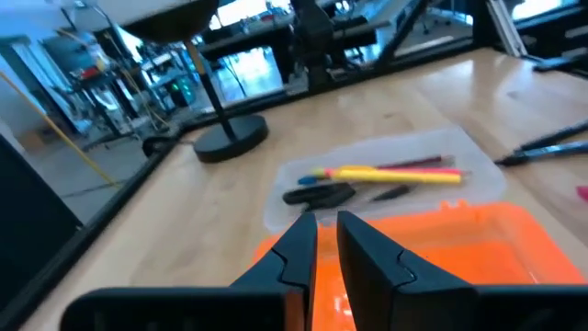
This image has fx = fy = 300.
How far must you still advance to be level with the yellow pencil at (x=395, y=173)? Round it. Say it as you would aloud.
Twenty centimetres
What lateral offset do the fingertips have to make up to be aligned with the yellow pencil at (x=395, y=173)? Round it. Say it as you would aloud.
Ten centimetres right
